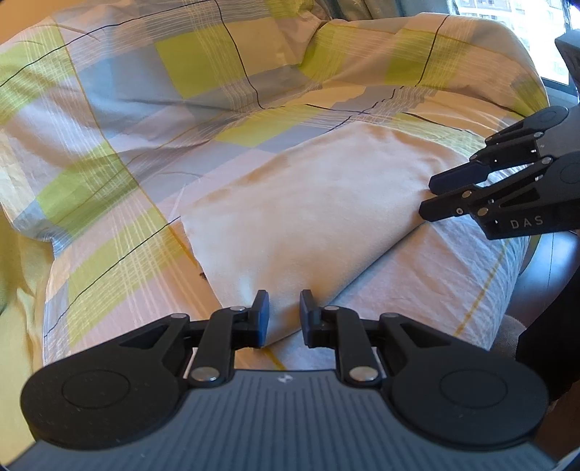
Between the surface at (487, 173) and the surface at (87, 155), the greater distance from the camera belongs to the surface at (87, 155).
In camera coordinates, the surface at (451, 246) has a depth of 173 millimetres.
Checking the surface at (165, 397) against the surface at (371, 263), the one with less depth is the surface at (165, 397).
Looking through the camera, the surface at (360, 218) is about 198 millimetres away.
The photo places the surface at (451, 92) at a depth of 390 millimetres.
